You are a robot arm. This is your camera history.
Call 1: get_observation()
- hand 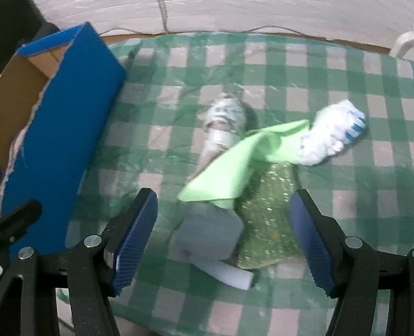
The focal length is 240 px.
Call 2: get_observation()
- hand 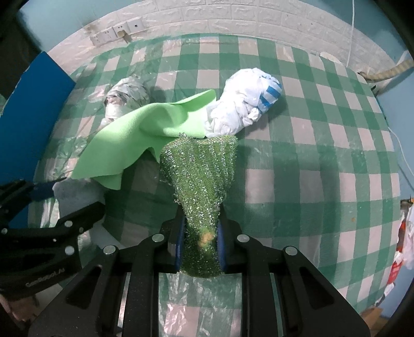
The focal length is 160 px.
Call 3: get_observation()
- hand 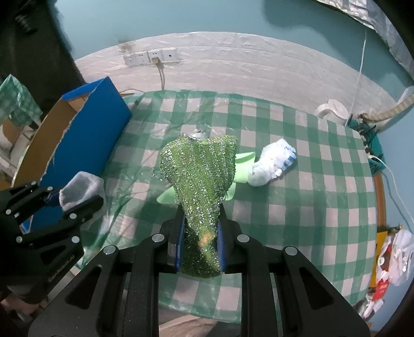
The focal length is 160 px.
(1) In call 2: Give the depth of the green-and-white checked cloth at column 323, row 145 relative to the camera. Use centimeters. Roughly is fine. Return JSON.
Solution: {"value_cm": 15}
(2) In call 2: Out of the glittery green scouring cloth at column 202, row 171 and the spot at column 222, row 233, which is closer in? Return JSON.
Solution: {"value": "spot at column 222, row 233"}
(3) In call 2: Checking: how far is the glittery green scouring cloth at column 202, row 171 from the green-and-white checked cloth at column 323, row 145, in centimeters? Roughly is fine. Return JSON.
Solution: {"value_cm": 15}
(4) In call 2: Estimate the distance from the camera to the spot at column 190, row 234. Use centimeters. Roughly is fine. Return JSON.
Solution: {"value_cm": 10}
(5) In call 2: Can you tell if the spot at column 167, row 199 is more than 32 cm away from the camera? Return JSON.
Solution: {"value": false}
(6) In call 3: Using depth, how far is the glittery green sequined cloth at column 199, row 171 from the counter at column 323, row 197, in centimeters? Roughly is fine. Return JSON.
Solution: {"value_cm": 26}
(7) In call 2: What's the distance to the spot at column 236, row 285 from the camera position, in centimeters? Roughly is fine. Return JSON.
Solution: {"value_cm": 11}
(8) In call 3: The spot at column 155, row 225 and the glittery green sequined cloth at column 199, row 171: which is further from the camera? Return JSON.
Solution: {"value": "spot at column 155, row 225"}
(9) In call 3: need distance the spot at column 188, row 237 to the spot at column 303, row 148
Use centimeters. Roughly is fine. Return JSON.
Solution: {"value_cm": 29}
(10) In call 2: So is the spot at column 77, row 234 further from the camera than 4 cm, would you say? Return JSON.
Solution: {"value": true}
